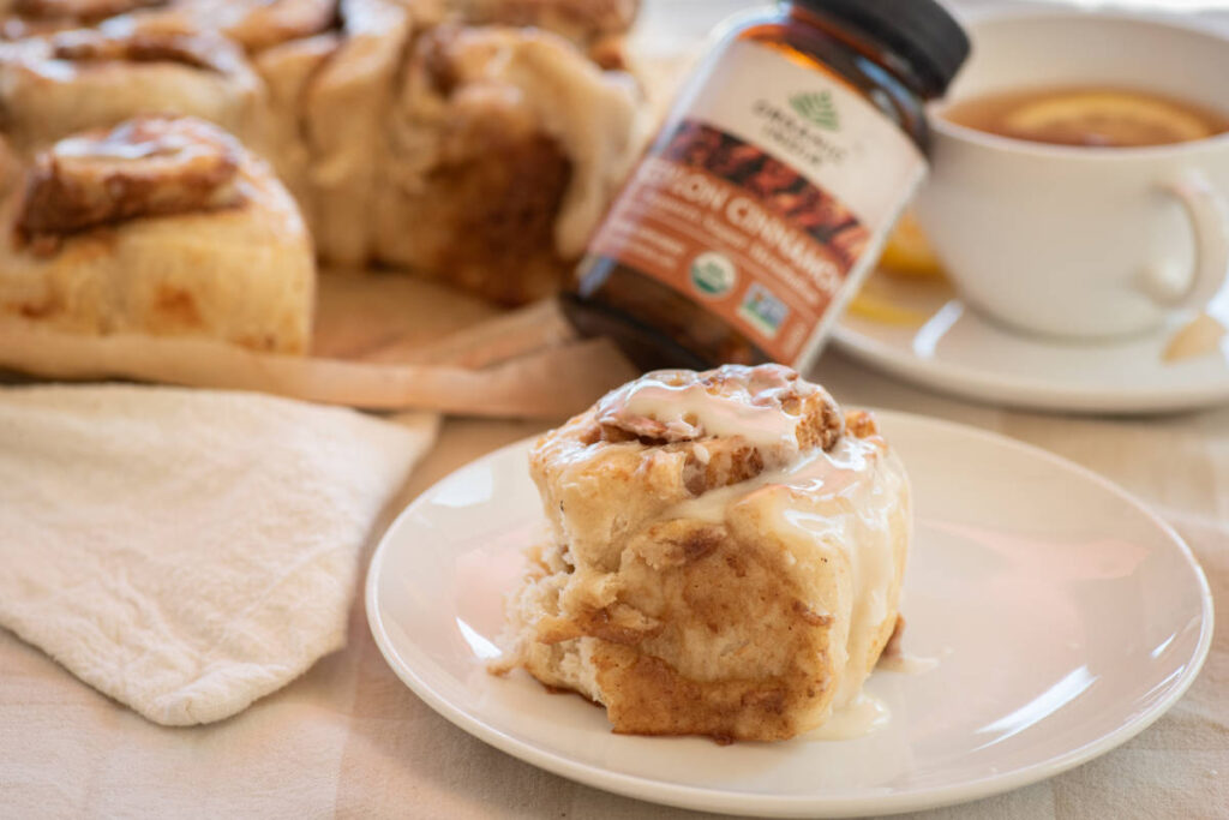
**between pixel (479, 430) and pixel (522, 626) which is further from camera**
Comparing pixel (522, 626) and pixel (479, 430), the more distant object is pixel (479, 430).

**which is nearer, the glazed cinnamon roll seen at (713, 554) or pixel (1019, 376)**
Checking the glazed cinnamon roll seen at (713, 554) against pixel (1019, 376), the one with less depth is the glazed cinnamon roll seen at (713, 554).

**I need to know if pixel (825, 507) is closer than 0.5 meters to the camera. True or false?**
True

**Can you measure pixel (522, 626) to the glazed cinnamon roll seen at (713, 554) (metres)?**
Straight-line distance, pixel (522, 626) to the glazed cinnamon roll seen at (713, 554): 0.047 meters.

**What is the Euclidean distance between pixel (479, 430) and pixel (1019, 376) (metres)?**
The estimated distance from pixel (1019, 376) to pixel (479, 430) is 0.147 meters.

